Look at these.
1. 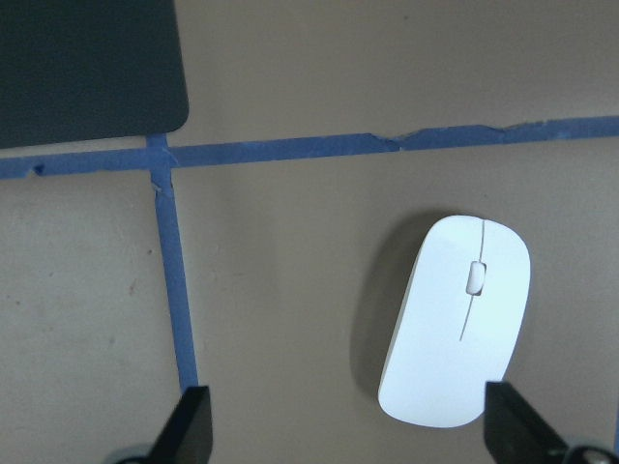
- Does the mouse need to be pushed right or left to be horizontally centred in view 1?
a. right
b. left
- b. left
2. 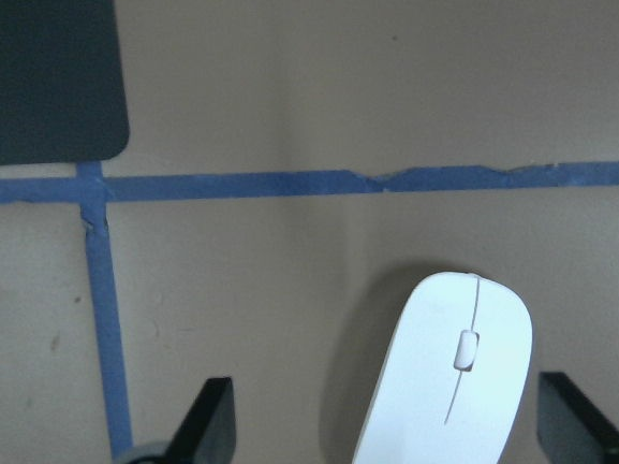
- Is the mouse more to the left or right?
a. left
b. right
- b. right
